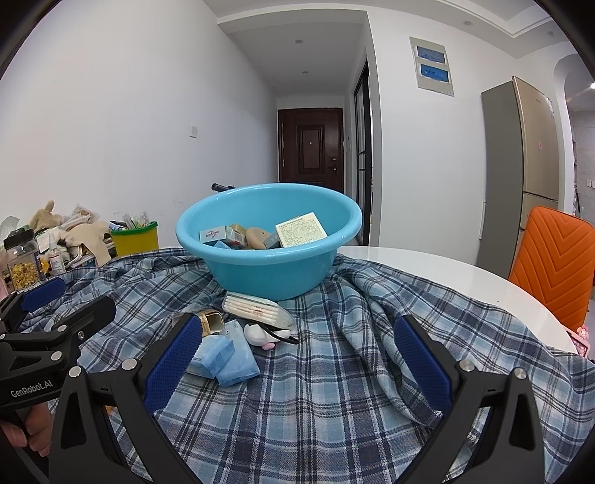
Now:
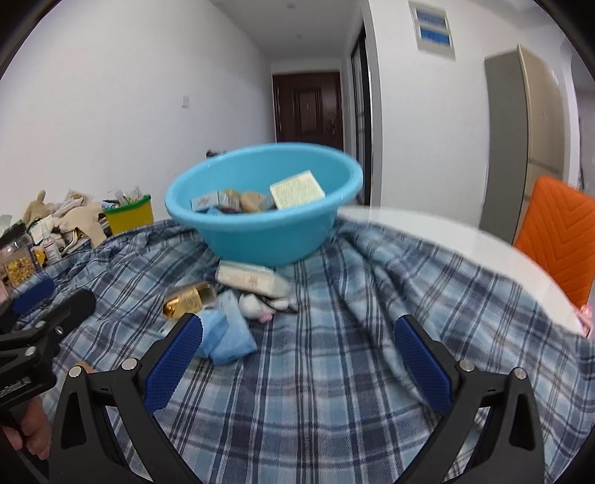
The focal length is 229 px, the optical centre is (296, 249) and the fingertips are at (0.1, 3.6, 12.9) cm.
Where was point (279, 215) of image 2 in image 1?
[283, 252]
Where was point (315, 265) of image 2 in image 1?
[315, 300]
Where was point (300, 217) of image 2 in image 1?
[303, 255]
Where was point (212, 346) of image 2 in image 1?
[218, 368]
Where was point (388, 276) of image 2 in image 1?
[383, 310]
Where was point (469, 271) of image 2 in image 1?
[461, 304]
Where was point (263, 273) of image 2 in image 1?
[267, 305]
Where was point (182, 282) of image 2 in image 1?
[188, 309]
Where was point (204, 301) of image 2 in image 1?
[212, 326]
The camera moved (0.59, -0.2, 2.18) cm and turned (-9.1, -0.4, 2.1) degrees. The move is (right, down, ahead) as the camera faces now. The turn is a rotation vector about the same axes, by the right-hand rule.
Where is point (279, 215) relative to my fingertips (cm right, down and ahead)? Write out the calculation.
Same point in image 1: (283, 252)
Lens distortion: small
With the camera's turn undone = (283, 252) rotated by (9.1, 0.4, -2.1) degrees = (284, 216)
Shift in x = 284 - 279 = 5 px, too small to triangulate
Estimated depth ≈ 22.7 cm
Right of the camera = (x - centre x) · depth / focal length = (279 - 296) · 22.7 / 229 = -1.7 cm
Down from the camera = (y - centre y) · depth / focal length = (215 - 249) · 22.7 / 229 = -3.4 cm
From the fingertips = (right, down, depth) - fingertips = (-1.7, -3.4, 22.7) - (0.1, 3.6, 12.9) = (-1.8, -7.0, 9.8) cm
Would the fingertips close on that exact spot? no
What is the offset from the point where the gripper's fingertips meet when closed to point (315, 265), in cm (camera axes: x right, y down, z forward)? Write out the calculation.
Same point in image 1: (315, 300)
Lens distortion: small
With the camera's turn undone = (315, 300) rotated by (9.1, 0.4, -2.1) degrees = (317, 262)
Shift in y = 262 - 265 = -3 px, too small to triangulate
Estimated depth ≈ 31.6 cm
Right of the camera = (x - centre x) · depth / focal length = (315 - 296) · 31.6 / 229 = 2.6 cm
Down from the camera = (y - centre y) · depth / focal length = (265 - 249) · 31.6 / 229 = 2.2 cm
From the fingertips = (right, down, depth) - fingertips = (2.6, 2.2, 31.6) - (0.1, 3.6, 12.9) = (2.5, -1.4, 18.7) cm
Would the fingertips close on that exact spot? no
